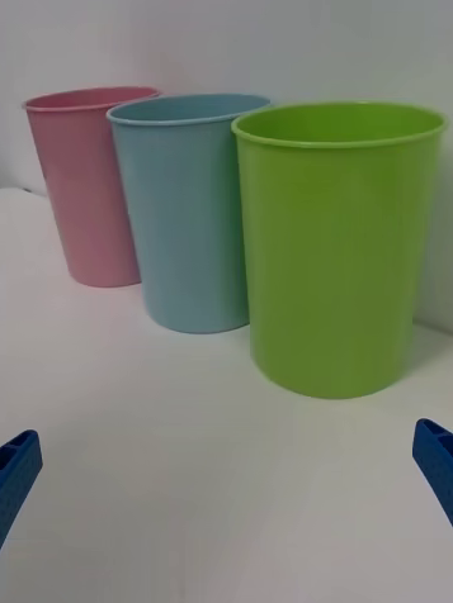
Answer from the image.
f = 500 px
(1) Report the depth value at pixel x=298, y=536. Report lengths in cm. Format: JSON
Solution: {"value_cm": 32.4}
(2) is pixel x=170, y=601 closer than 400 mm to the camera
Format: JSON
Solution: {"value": true}
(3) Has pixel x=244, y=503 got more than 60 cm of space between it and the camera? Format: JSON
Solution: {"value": false}
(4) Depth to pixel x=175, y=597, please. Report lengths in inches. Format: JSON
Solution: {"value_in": 11.6}
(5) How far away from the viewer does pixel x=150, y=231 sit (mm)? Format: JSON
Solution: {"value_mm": 486}
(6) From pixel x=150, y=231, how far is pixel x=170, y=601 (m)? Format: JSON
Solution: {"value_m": 0.316}
